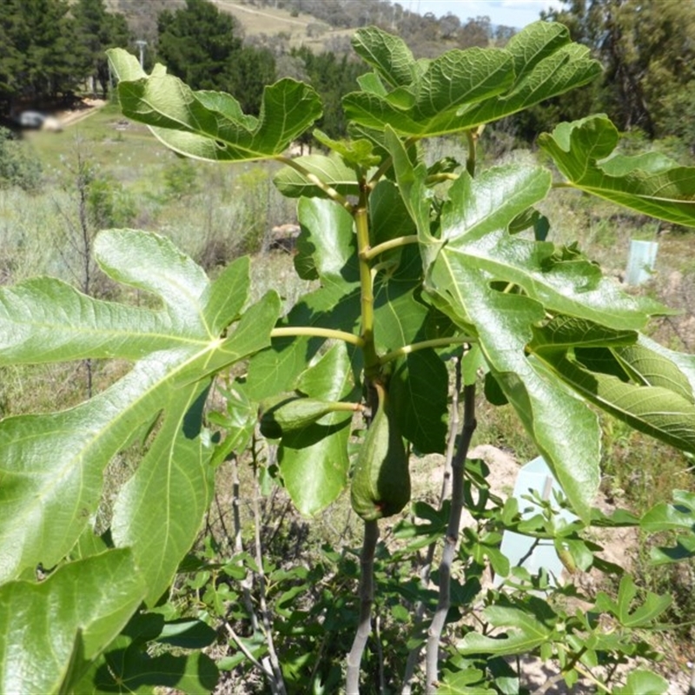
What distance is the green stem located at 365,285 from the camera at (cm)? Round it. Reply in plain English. Somewhere near 63 cm.
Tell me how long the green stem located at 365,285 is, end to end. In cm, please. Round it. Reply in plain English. 13 cm, roughly.
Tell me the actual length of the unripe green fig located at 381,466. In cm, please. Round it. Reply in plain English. Somewhere around 8 cm.
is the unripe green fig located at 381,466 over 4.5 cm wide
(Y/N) N
